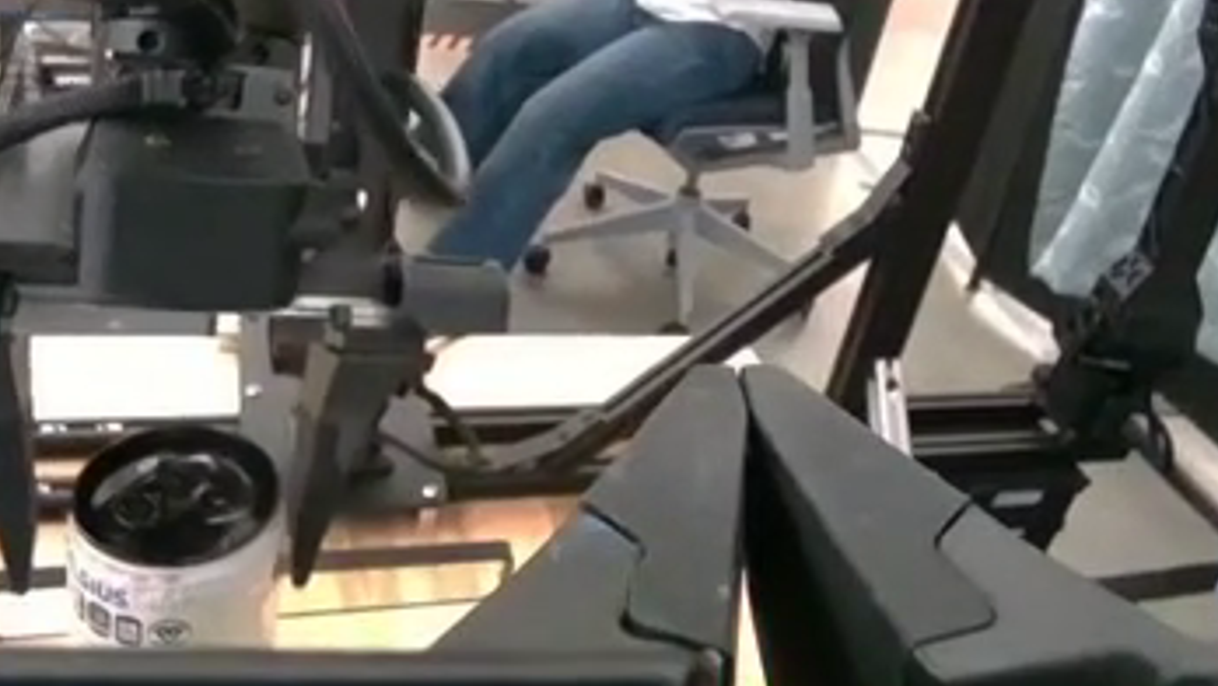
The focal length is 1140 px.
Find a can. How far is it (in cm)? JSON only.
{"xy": [180, 491], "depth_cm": 31.3}
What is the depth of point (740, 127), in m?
2.35
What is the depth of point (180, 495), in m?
0.31
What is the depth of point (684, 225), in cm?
262.9
